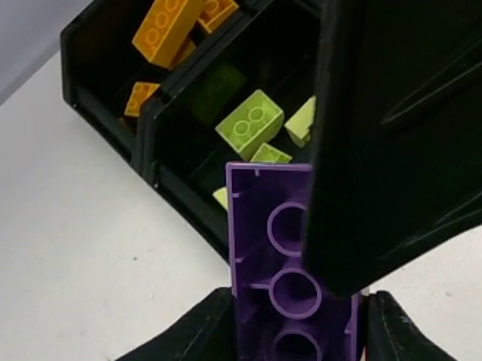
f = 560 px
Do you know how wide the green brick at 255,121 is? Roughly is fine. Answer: approx. 47 millimeters
